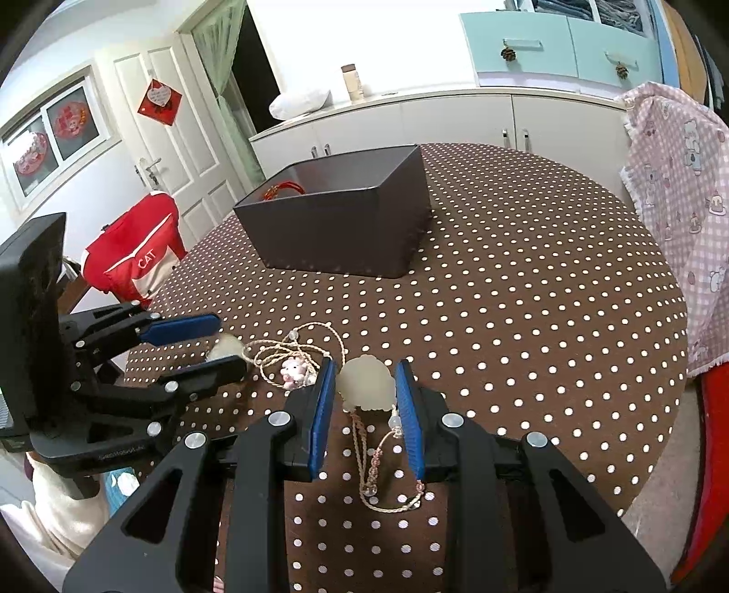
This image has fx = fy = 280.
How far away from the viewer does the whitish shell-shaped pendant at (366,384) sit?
~4.7 inches.
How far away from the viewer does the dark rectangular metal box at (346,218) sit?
~6.7 inches.
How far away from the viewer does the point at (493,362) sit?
~5.0 inches.
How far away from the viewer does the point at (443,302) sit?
~6.5 inches.
